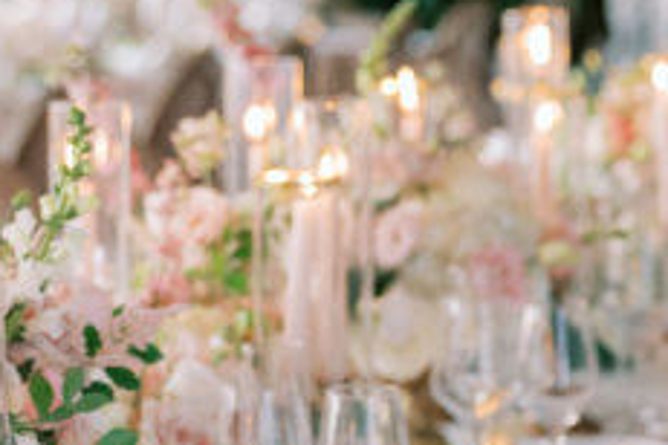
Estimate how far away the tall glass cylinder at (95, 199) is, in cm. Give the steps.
Opposite edges: (89, 81), (89, 280)
Real span: about 20.6 cm
Span in the image = 280 - 81 = 199 px
Focal length: about 2820 px
Distance from the camera = focal length * real span / span in the image = 2820 * 20.6 / 199 = 291.9 cm
